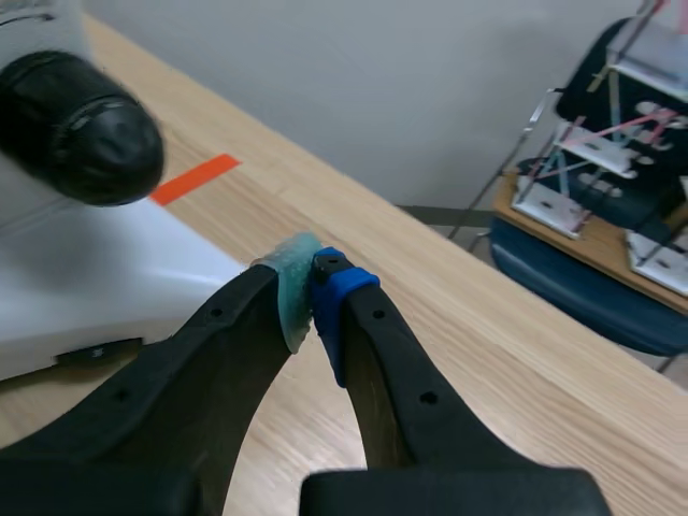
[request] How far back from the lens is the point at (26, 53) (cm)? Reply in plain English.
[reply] Around 16.0cm.
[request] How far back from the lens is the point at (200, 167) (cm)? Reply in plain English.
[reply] Around 37.2cm.
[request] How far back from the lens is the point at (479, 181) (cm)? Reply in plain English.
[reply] Around 135.1cm.
